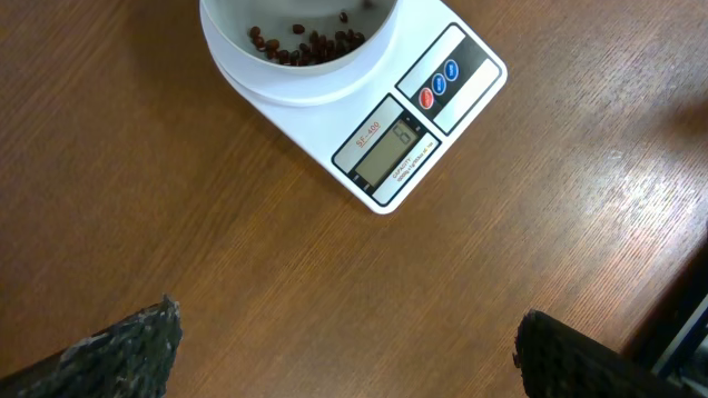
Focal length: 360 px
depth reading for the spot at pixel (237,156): 29.0 cm
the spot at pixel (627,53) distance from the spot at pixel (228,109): 33.0 cm
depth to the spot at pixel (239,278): 28.7 cm
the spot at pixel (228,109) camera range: 29.1 cm
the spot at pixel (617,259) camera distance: 29.1 cm
